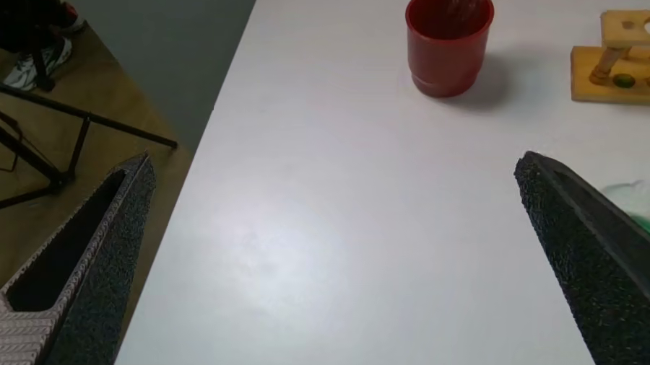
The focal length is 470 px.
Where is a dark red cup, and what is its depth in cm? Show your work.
Position in the image: (452, 72)
Opposite edges: (408, 31), (484, 49)
Apparent size = sqrt((484 - 408)^2 + (49 - 31)^2) = 78 px
True size ≈ 7.6 cm
Depth = focal length * true size / apparent size = 470 * 7.6 / 78 = 45.8 cm
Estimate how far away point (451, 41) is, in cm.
42.7
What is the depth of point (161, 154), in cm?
157.8
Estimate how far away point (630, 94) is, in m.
0.453
